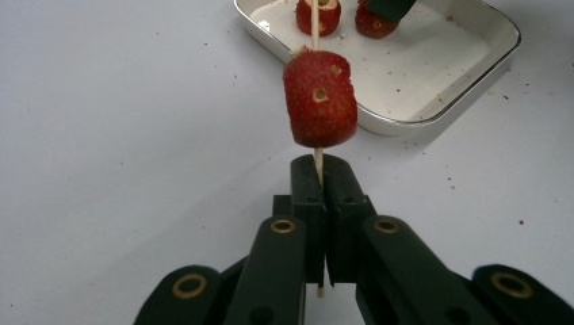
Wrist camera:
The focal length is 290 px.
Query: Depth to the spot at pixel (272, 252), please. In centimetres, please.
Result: 6.2 centimetres.
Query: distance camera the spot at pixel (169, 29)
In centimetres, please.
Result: 19.0 centimetres.
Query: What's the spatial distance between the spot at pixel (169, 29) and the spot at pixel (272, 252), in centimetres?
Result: 18.2 centimetres.
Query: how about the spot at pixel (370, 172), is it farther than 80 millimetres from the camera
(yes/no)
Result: Yes.
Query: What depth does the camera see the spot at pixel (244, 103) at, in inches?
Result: 6.4 inches.
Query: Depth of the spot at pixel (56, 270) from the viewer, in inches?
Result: 4.4 inches.
